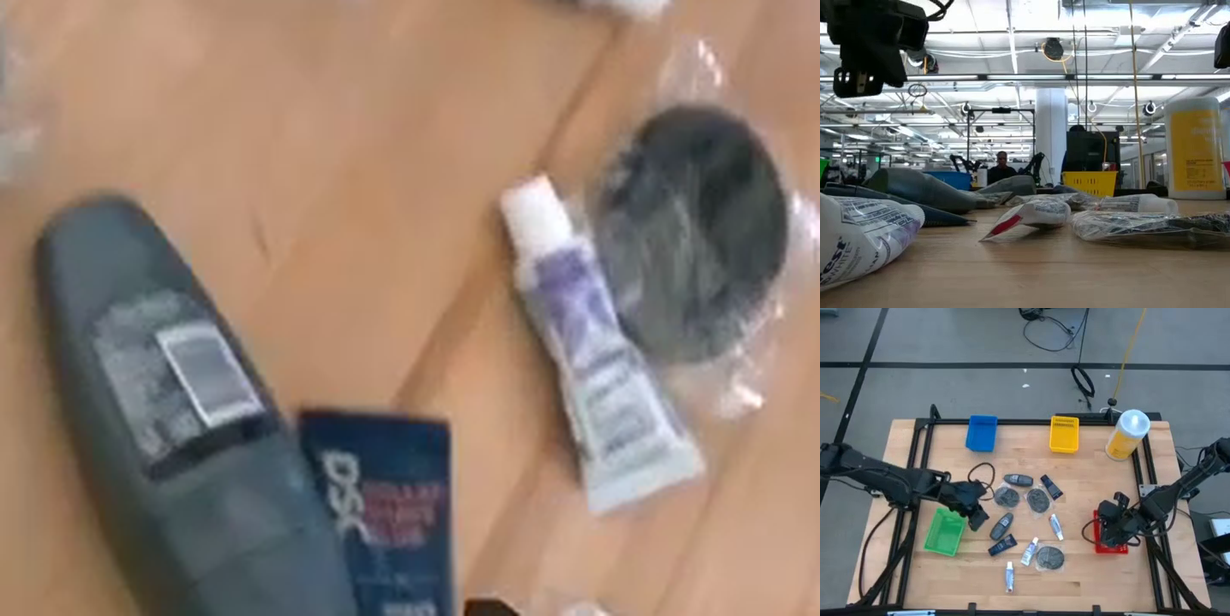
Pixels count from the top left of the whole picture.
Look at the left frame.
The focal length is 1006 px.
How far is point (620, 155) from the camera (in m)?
0.322
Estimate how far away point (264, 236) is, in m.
0.254
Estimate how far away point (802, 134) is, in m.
0.377
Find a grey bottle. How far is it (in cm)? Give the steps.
Position in the image: (187, 450)
Endpoints: (90, 503), (278, 408)
Span in pixels = √((278 − 90)² + (503 − 408)²) = 211 px
Physical span ≈ 4.4 cm
Distance from the camera = focal length × physical span ÷ span in pixels = 1006 × 4.4 ÷ 211 = 21.0 cm
